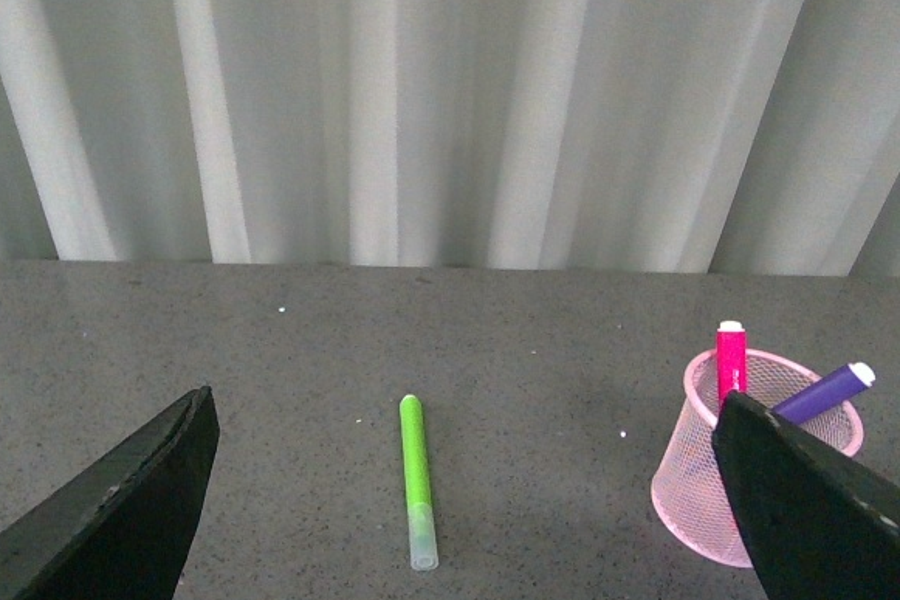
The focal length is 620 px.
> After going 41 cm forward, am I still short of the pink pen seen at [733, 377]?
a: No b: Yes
a
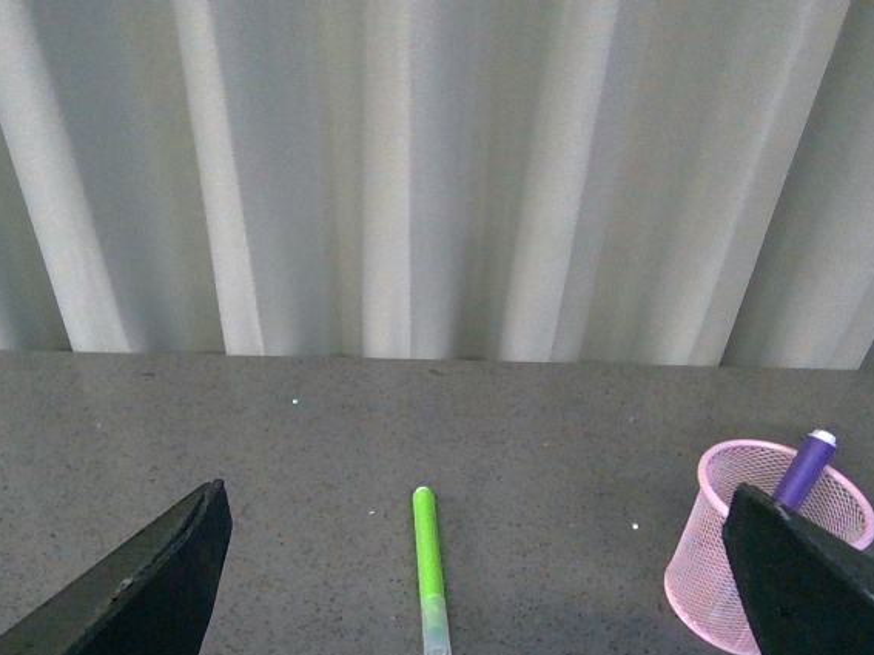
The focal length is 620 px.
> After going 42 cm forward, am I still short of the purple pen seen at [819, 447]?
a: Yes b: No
b
